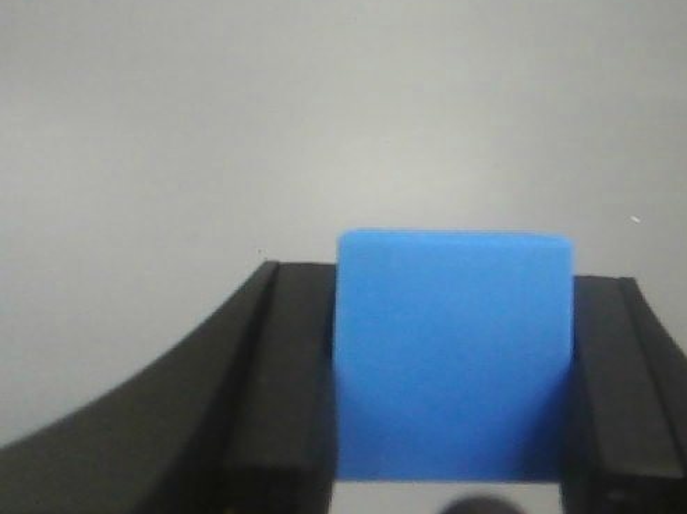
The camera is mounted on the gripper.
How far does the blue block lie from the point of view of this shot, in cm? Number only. 9.6
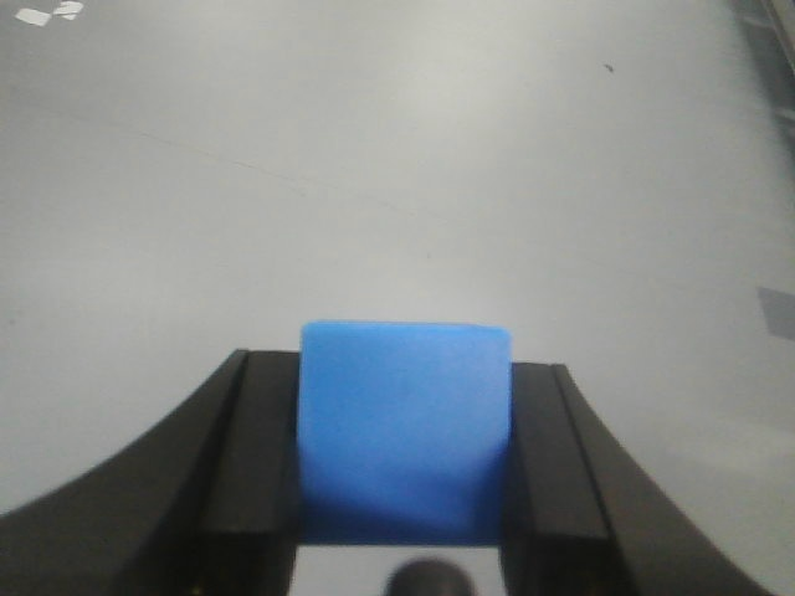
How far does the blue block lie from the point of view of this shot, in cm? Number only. 9.8
